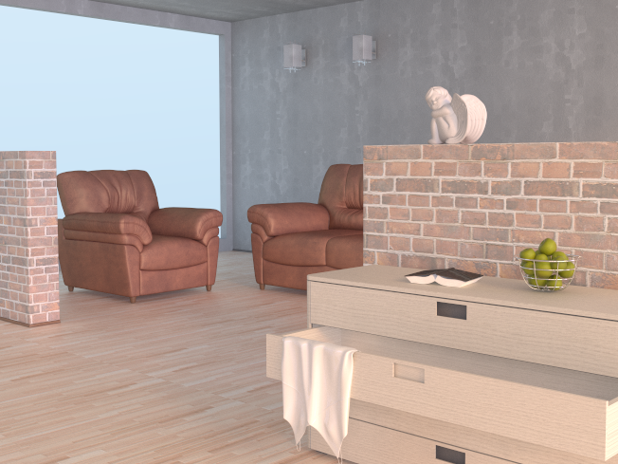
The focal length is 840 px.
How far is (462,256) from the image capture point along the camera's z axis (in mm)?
2962

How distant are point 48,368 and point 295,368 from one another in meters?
1.91

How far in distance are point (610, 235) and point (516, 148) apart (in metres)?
0.43

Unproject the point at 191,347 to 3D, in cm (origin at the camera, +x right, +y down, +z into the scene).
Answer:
(-63, 62, 450)

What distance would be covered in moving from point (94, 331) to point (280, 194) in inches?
157

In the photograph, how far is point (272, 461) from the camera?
282cm

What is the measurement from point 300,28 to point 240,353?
477 cm

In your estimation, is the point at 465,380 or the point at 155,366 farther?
the point at 155,366

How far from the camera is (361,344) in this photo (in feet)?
9.48

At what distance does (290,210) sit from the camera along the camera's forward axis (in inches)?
257

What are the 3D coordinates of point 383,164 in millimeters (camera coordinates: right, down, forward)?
(281, -254, 3168)

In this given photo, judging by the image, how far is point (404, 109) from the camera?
7.55 metres

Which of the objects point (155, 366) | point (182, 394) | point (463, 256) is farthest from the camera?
point (155, 366)

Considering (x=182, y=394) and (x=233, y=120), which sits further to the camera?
(x=233, y=120)

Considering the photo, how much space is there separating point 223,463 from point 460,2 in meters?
5.30

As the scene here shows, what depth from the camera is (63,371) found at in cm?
401

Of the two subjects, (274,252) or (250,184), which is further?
(250,184)

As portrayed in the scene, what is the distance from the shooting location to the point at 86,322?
5.21 meters

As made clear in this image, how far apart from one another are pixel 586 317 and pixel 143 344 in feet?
9.54

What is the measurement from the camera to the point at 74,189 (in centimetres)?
626

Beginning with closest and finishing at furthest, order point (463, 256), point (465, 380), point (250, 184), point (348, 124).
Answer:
1. point (465, 380)
2. point (463, 256)
3. point (348, 124)
4. point (250, 184)

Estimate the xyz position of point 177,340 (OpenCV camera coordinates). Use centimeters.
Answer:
(-73, 60, 469)

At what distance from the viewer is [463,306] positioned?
8.11 ft
